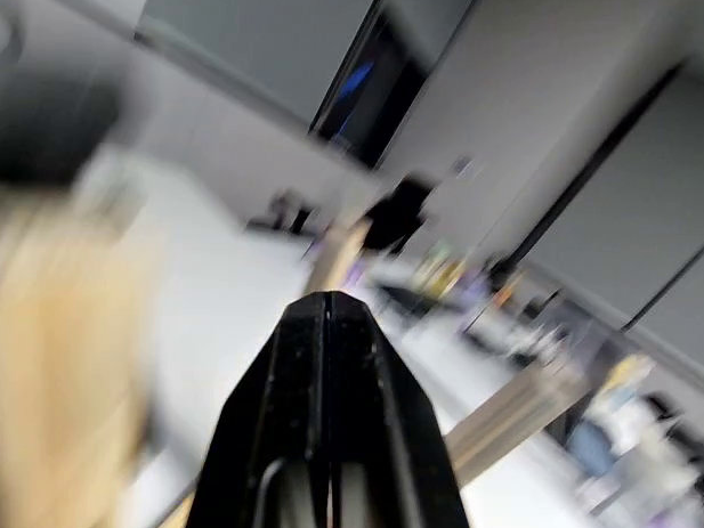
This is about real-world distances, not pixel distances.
1. Give an estimate of the distance between the spot at pixel (390, 360) and the spot at pixel (444, 455).
1.8 cm
2. For this image, determine the depth of the spot at pixel (354, 313).
Options: 12.7 cm | 7.8 cm | 4.9 cm
7.8 cm
3. Report the depth value at the spot at pixel (310, 342).
Options: 10.4 cm | 6.8 cm
6.8 cm
4. Next: the spot at pixel (309, 316) or the spot at pixel (444, 455), which is closer to the camera?
Options: the spot at pixel (309, 316) | the spot at pixel (444, 455)
the spot at pixel (444, 455)
5. Check whether the distance from the camera to the spot at pixel (390, 360) is below 3 cm.
Options: No | Yes
No
6. How far apart, point to point, are the spot at pixel (310, 342) and the spot at pixel (354, 313)?
Options: 2.6 cm | 1.4 cm
1.4 cm
7. Give the 3D distance separating the spot at pixel (648, 512) and the spot at pixel (309, 316).
Options: 74.6 cm | 39.0 cm | 10.7 cm | 20.4 cm
74.6 cm
